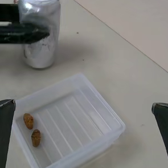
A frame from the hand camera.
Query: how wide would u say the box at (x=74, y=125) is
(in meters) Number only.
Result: 0.117
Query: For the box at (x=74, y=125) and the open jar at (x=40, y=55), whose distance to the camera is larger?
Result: open jar
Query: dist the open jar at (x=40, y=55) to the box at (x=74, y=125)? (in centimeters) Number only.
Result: 11.0
